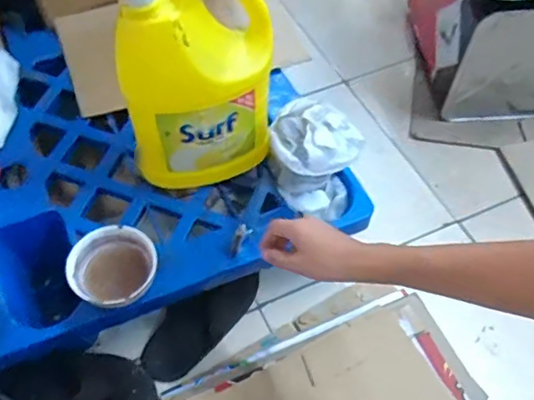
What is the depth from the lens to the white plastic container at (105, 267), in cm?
71.4
